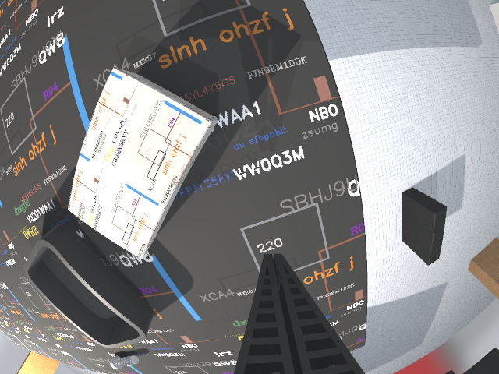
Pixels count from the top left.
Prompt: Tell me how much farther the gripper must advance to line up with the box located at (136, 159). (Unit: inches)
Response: About 0.9 in.

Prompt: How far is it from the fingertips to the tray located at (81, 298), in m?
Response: That's about 0.278 m.

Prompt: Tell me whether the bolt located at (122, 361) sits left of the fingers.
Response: Yes.

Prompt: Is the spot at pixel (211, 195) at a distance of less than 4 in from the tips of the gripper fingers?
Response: Yes.

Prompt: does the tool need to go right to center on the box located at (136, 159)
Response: No.

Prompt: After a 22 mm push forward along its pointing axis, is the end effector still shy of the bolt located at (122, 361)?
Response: Yes.

